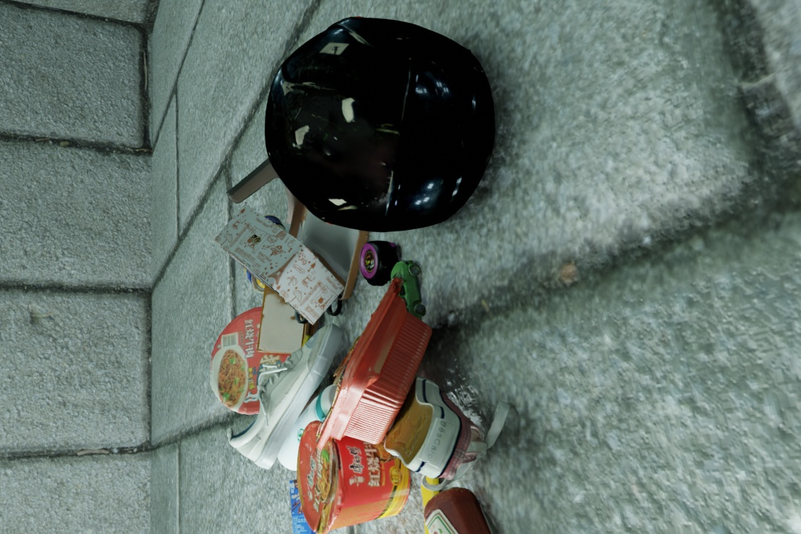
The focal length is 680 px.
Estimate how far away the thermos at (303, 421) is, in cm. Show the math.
Edges: (331, 384), (284, 467)
Physical size across the view ≈ 14.6 cm
Size in pixels = sqrt((331 - 284)^2 + (467 - 384)^2) = 95 px
Depth = focal length * physical size / size in pixels = 680 * 14.6 / 95 = 104.5 cm
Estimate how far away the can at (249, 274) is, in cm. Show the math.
Edges: (276, 216), (253, 287)
Physical size across the view ≈ 14.3 cm
Size in pixels = sqrt((276 - 253)^2 + (287 - 216)^2) = 75 px
Depth = focal length * physical size / size in pixels = 680 * 14.3 / 75 = 129.7 cm
